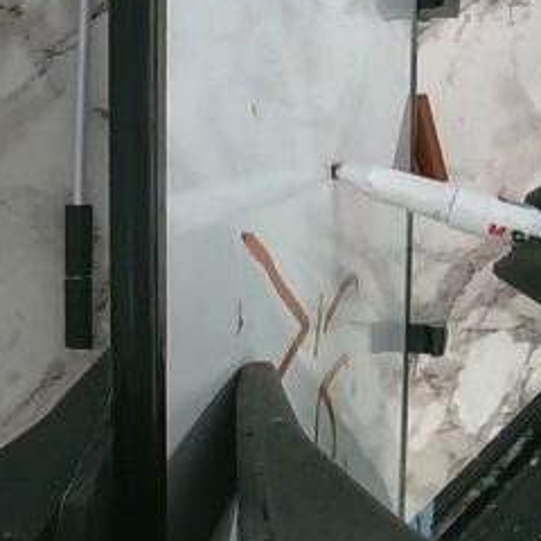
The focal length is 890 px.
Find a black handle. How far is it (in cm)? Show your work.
Position in the image: (77, 215)
Edge pixels: (78, 206), (78, 348)
Size in pixels = 348 - 206 = 142 px
Real size ~ 5.3 cm
Depth = focal length * real size / size in pixels = 890 * 5.3 / 142 = 33.2 cm
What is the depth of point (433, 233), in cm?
42.1
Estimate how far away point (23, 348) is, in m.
0.321
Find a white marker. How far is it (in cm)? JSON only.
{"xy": [472, 210], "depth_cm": 19.6}
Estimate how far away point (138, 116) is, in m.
0.104
